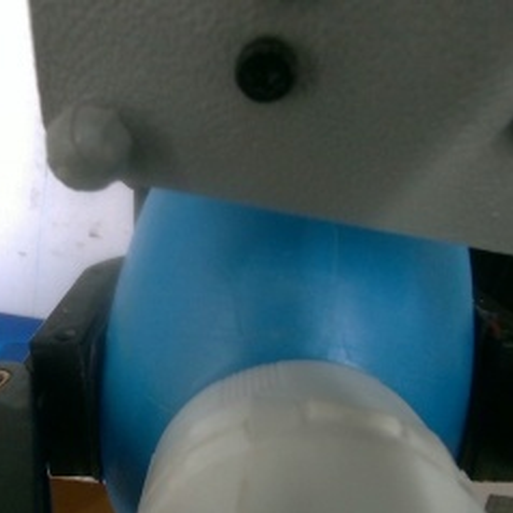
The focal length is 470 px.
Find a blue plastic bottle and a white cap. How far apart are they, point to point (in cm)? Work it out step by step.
Blue plastic bottle: at (255, 287), depth ~ 6.9 cm
White cap: at (296, 440), depth ~ 5.1 cm
Gap across the image ~ 1.6 cm
Depth gap = 6.9 - 5.1 = 1.8 cm
Distance = sqrt(gap across the image**2 + depth gap**2) = sqrt(1.6**2 + 1.8**2) = 2.4 cm
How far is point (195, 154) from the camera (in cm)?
5.1
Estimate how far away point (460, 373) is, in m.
0.076
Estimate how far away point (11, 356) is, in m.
0.310
